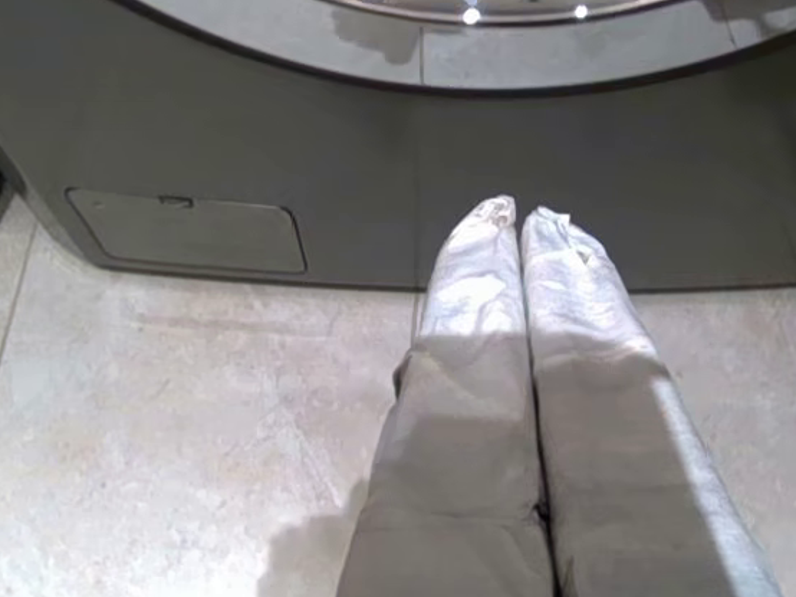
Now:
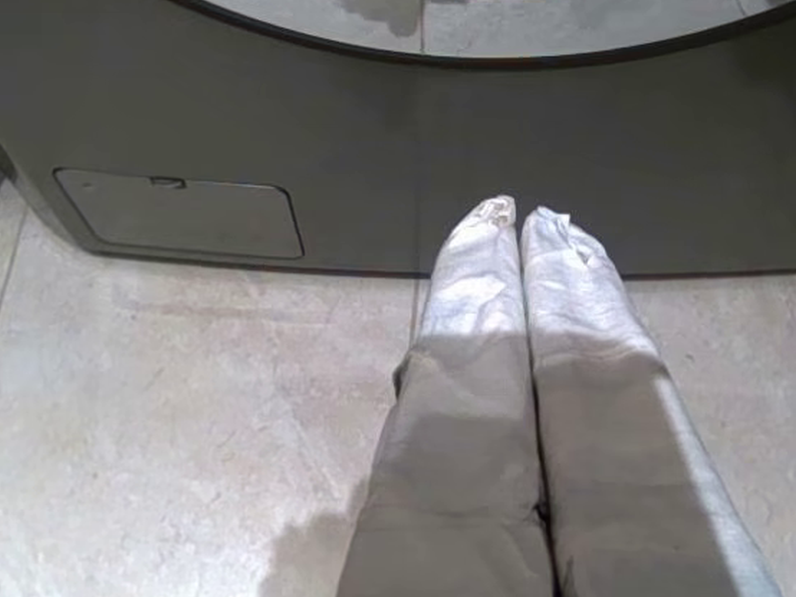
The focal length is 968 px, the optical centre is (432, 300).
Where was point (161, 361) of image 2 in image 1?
[168, 373]
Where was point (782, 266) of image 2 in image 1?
[771, 281]
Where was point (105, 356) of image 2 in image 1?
[113, 367]
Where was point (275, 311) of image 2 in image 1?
[278, 324]
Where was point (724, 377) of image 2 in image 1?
[714, 389]
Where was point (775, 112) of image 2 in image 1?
[760, 138]
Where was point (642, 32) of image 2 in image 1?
[633, 65]
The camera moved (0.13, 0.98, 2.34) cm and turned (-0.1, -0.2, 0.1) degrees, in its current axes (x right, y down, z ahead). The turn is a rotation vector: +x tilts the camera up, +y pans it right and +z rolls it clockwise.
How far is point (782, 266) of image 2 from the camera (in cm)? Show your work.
In image 1: (771, 281)
Lens distortion: small
With the camera's turn undone = (771, 281) rotated by (0.1, 0.2, -0.1) degrees = (775, 279)
Disparity in y = 279 - 266 = 13 px
Pixels from centre = 279 - 300 = -21 px
Depth = (focal length * move down - pixels from centre * move ahead) / disparity = (968 * 0.98 - (-21) * 2.34) / 13 = (948.64 - (-49.14)) / 13 = 997.78 / 13 = 76.8 cm
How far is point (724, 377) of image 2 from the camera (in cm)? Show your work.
In image 1: (714, 389)
Lens distortion: small
With the camera's turn undone = (714, 389) rotated by (0.1, 0.2, -0.1) degrees = (718, 387)
Disparity in y = 387 - 377 = 10 px
Pixels from centre = 387 - 300 = 87 px
Depth = (focal length * move down - pixels from centre * move ahead) / disparity = (968 * 0.98 - 87 * 2.34) / 10 = (948.64 - 203.58) / 10 = 745.06 / 10 = 74.5 cm
